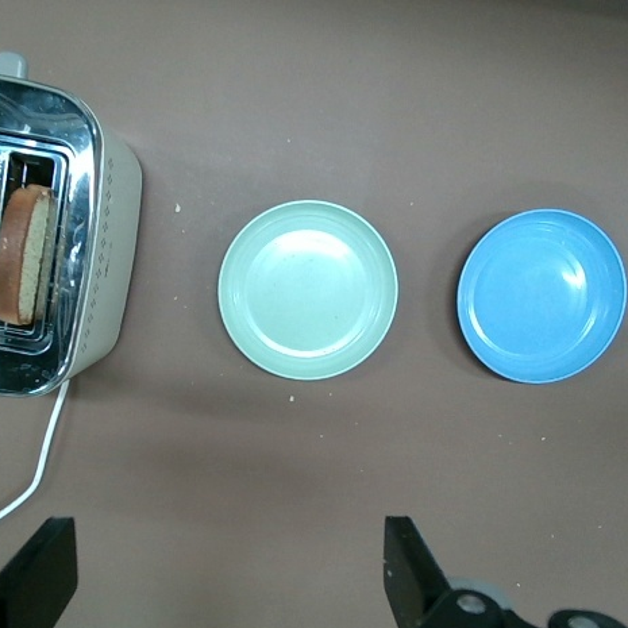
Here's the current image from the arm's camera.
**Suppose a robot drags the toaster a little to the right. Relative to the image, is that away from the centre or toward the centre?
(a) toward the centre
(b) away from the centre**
(a)

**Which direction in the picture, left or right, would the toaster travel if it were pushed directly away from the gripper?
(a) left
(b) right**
(a)

